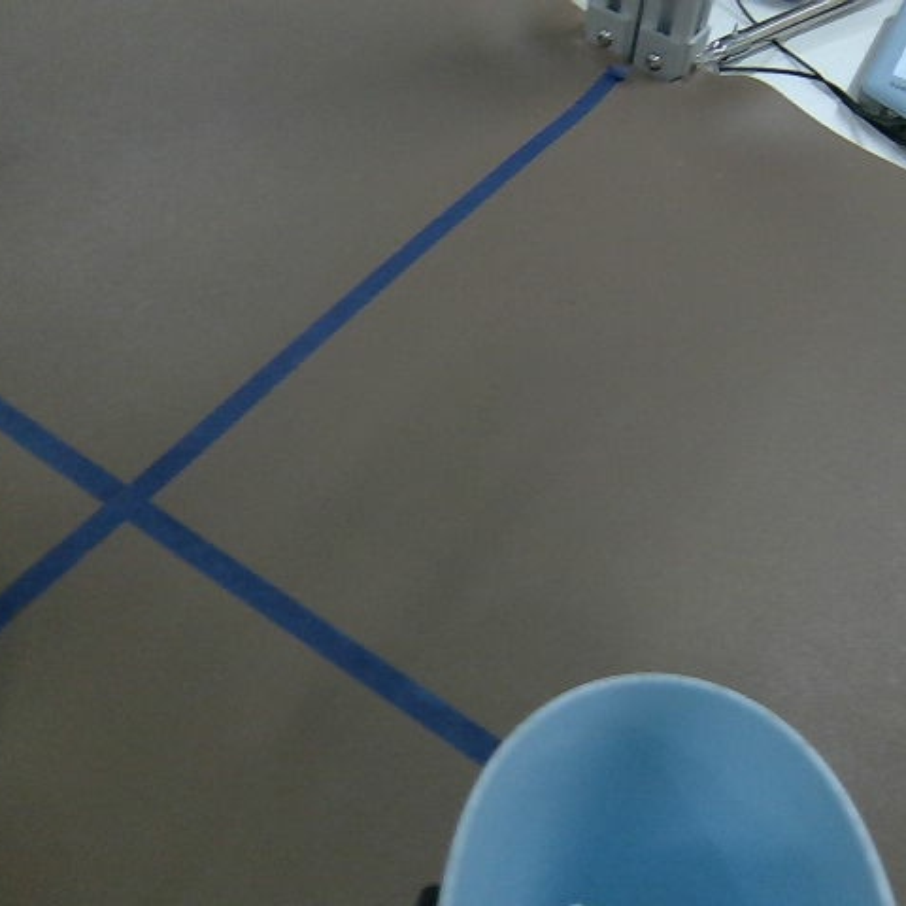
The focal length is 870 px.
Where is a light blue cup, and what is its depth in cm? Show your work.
Location: (654, 788)
Edges: (474, 789), (842, 789)
Apparent span = 842 - 474 = 368 px
Physical span: about 6.7 cm
Distance = focal length * physical span / apparent span = 870 * 6.7 / 368 = 15.8 cm
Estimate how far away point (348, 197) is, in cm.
40.7
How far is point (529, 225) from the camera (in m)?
0.414
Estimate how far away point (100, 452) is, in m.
0.311
